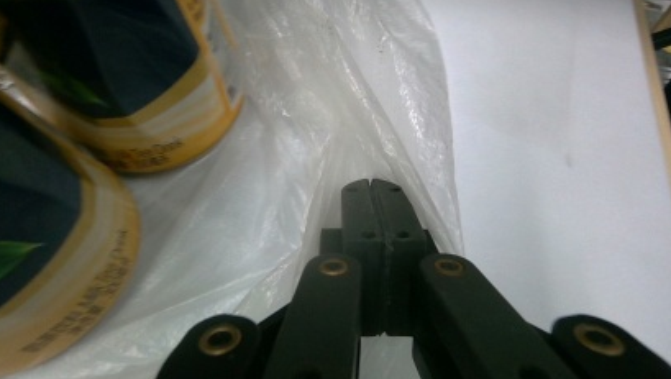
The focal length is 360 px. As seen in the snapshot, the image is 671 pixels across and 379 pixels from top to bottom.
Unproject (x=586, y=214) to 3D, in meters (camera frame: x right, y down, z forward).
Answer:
(0.089, 0.009, 0.125)

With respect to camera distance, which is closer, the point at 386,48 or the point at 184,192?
the point at 184,192

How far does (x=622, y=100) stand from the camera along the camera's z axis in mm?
149

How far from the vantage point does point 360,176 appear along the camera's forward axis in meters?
0.11

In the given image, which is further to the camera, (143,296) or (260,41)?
(260,41)

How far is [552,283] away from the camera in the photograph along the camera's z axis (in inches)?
4.46

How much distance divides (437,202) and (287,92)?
6.2 cm

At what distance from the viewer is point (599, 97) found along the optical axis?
0.15 m

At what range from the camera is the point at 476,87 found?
0.15m

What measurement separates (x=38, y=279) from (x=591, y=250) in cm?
15.5

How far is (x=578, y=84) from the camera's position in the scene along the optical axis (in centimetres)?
15.3

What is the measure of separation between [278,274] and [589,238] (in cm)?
10.6

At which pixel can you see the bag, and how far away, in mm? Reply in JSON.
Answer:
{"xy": [260, 237], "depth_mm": 95}

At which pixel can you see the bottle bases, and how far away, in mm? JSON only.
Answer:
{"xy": [112, 81], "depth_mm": 86}

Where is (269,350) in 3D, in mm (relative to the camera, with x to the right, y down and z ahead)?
(-11, 28, 62)

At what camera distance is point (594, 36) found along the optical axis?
0.17 m

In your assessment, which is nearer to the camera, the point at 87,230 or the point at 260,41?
the point at 87,230

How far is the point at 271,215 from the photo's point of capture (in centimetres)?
9.7

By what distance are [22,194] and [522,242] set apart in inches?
5.29
